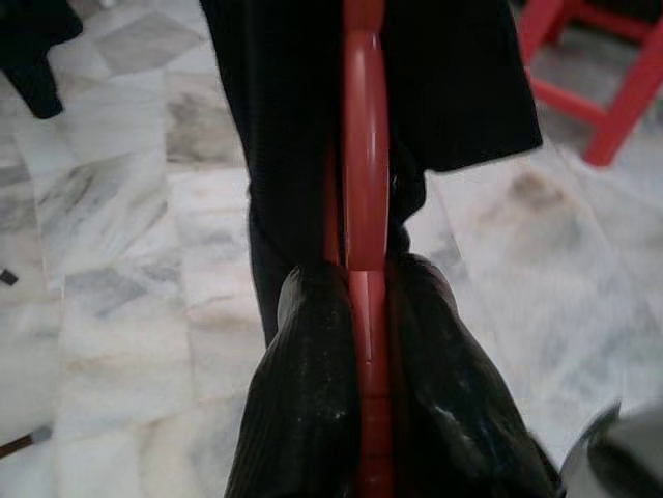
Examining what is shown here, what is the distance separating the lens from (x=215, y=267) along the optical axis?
2.911 feet

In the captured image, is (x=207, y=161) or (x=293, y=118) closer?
(x=293, y=118)

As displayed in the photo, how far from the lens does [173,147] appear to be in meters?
1.03

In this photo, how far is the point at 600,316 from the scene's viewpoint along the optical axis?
821 millimetres

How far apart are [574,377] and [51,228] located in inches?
44.93

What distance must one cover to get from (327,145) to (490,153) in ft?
0.14

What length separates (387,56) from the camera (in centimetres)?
9.1

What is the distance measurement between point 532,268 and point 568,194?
21.5cm

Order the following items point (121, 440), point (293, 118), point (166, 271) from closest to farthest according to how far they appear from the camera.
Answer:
point (293, 118) → point (121, 440) → point (166, 271)

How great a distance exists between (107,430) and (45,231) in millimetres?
479

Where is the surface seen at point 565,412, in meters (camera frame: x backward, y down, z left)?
(-0.740, 0.289, -0.406)

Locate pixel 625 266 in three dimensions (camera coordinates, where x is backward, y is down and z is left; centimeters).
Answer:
(-86.7, 3.5, -60.1)

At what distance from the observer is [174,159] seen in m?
1.01

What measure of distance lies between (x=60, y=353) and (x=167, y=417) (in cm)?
26.4

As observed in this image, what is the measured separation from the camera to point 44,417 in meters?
0.78

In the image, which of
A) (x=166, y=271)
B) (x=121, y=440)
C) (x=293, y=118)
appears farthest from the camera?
(x=166, y=271)

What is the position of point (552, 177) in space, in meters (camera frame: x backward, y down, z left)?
(-0.979, -0.167, -0.508)

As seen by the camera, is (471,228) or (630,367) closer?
(630,367)

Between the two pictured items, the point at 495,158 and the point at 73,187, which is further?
the point at 73,187

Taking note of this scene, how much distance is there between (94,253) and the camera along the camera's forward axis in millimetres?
915

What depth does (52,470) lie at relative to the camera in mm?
747

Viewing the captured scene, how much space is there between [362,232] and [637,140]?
3.973 ft

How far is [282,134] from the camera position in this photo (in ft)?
0.32
